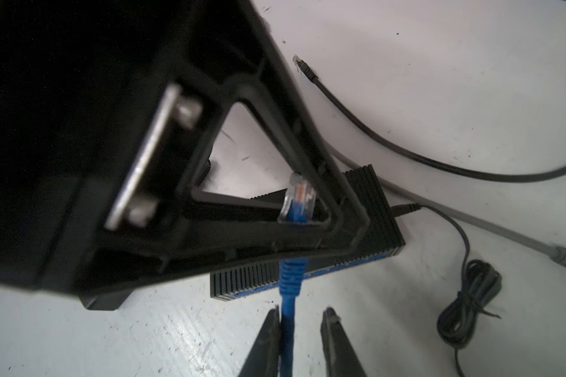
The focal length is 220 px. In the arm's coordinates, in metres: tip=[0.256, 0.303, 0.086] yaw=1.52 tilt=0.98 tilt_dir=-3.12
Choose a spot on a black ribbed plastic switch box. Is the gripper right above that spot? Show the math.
Black ribbed plastic switch box: pixel (242, 281)
Where the gripper would land: (298, 318)
Offset right in the image ≈ -0.046 m
Offset up in the image ≈ 0.023 m
Image right, in the arm's axes = (cos(yaw), sin(yaw)) = (cos(1.52), sin(1.52)) = (0.051, 0.999)
Image up, in the arm's axes = (-sin(yaw), cos(yaw)) = (-0.999, 0.051)
Move = offset right × image right + offset up × image up = -0.046 × (0.051, 0.999) + 0.023 × (-0.999, 0.051) = (-0.025, -0.045) m
Goal = tip + move = (0.256, 0.303) + (-0.025, -0.045) = (0.231, 0.258) m
Length of the move = √((-0.025)² + (-0.045)²) = 0.051 m
Lined up (within 0.02 m)? 0.051 ≥ 0.02, so no
